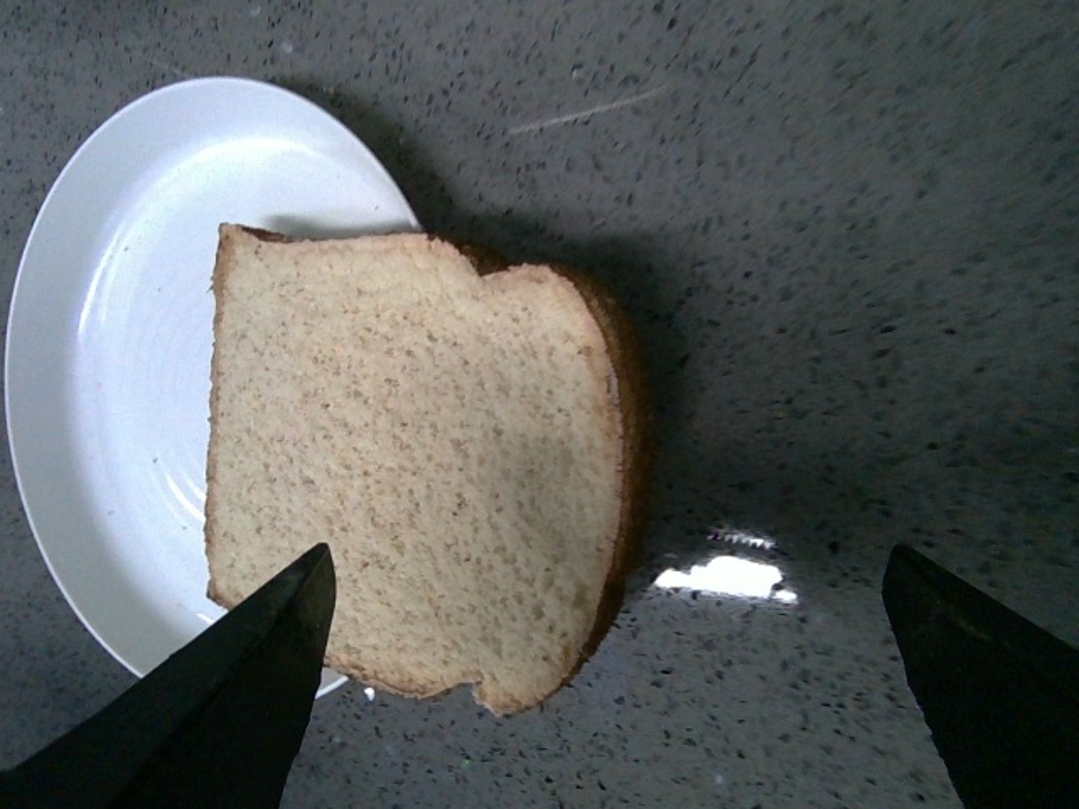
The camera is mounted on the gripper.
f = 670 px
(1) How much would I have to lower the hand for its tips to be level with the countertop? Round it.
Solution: about 6 centimeters
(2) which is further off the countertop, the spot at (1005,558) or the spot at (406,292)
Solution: the spot at (406,292)
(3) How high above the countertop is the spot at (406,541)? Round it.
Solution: about 3 centimeters
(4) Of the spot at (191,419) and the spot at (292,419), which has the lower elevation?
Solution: the spot at (191,419)
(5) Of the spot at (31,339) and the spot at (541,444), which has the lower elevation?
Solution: the spot at (31,339)
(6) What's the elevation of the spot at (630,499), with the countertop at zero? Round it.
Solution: about 4 centimeters
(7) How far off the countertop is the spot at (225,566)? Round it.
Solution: about 2 centimeters
